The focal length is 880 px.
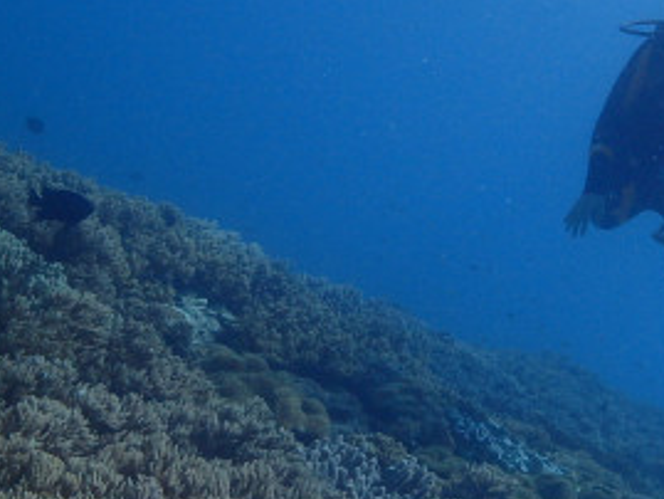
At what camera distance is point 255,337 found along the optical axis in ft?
34.5

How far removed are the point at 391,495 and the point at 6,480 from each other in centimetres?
351

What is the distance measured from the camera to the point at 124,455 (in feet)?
19.3

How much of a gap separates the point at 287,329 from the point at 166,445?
4832 millimetres

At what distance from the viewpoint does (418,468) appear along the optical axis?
8.25 meters

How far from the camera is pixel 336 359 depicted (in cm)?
1073

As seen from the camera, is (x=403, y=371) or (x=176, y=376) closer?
(x=176, y=376)

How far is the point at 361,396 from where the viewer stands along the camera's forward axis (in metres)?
10.5

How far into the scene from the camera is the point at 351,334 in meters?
12.1

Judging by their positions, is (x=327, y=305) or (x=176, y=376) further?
(x=327, y=305)

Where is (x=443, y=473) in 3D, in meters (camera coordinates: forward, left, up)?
(8.63, -1.10, -2.17)

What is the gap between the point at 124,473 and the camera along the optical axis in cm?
586

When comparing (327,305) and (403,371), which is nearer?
(403,371)

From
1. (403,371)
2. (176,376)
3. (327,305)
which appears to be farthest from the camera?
(327,305)

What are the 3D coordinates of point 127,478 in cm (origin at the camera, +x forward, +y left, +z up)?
(565, 120, -137)

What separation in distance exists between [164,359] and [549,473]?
14.7 feet

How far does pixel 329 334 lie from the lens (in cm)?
1126

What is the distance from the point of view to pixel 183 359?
8.95 m

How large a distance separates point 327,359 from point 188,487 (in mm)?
5008

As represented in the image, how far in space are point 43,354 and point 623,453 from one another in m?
12.2

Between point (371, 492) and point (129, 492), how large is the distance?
2.68m

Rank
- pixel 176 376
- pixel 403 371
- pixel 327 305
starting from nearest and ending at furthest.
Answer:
pixel 176 376, pixel 403 371, pixel 327 305

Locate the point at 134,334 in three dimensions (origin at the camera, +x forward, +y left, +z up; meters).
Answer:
(8.26, 1.70, -0.75)
